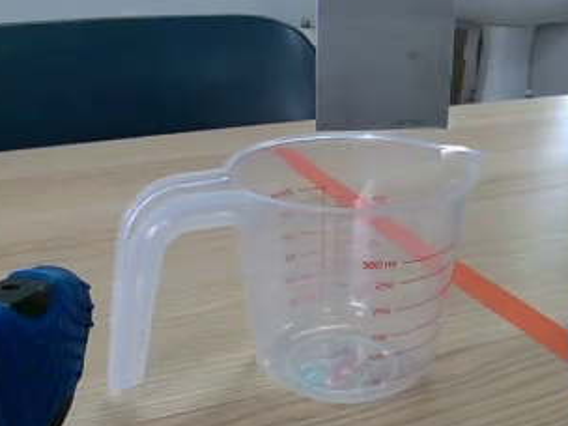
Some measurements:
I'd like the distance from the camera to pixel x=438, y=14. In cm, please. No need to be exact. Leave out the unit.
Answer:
21
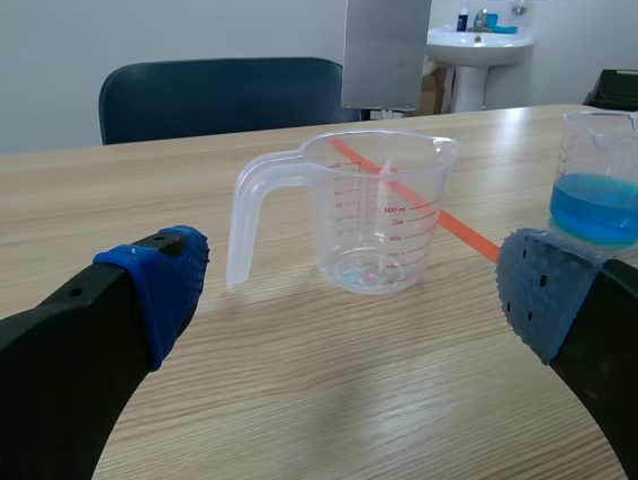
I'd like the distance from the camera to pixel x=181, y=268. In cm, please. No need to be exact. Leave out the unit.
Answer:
11
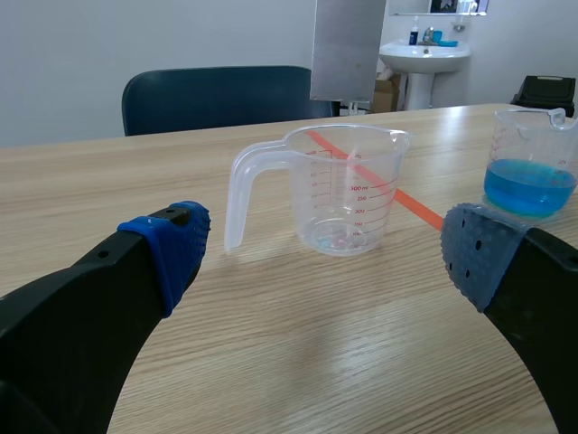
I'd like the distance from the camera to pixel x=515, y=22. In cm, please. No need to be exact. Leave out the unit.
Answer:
230
